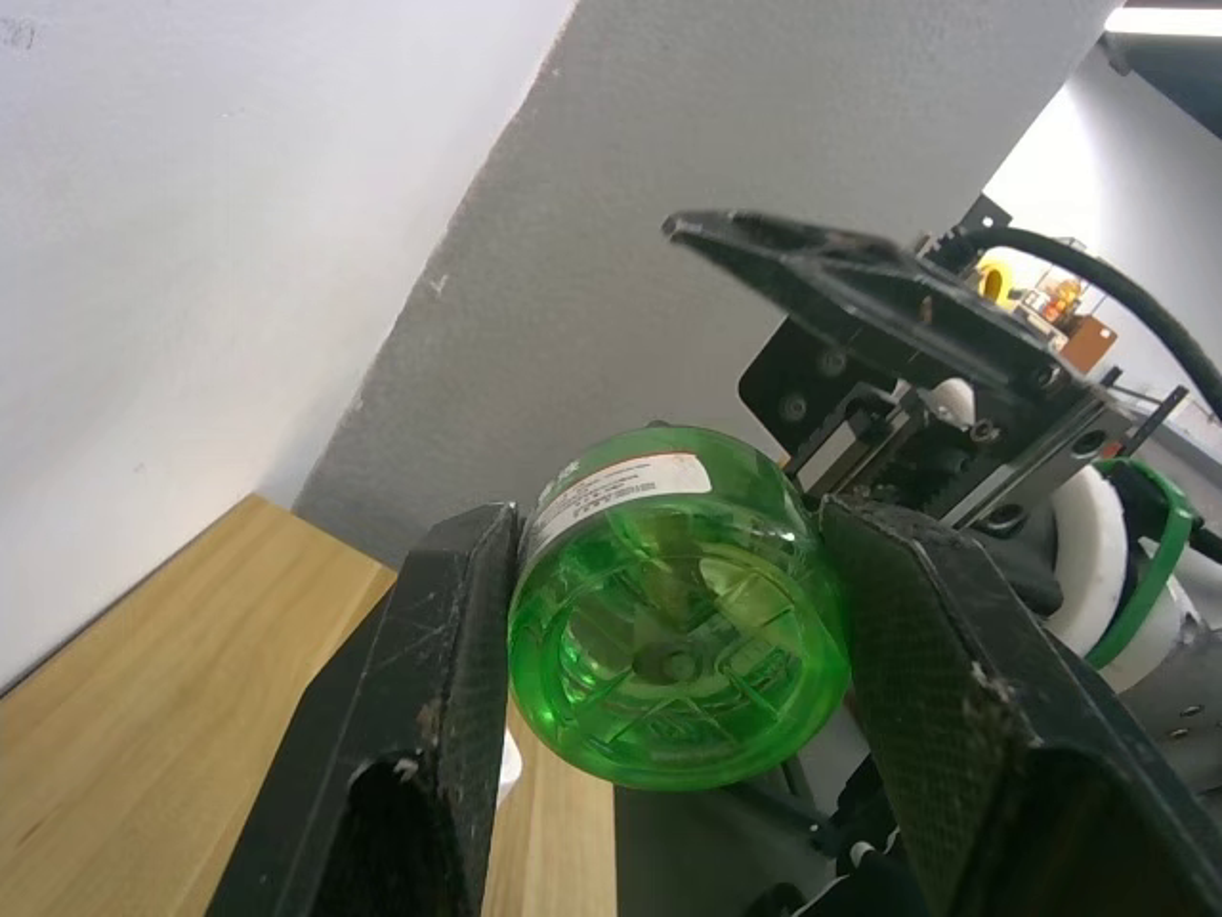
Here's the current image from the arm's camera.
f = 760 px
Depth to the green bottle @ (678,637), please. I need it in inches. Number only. 3.7
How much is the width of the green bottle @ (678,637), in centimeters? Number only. 4.0
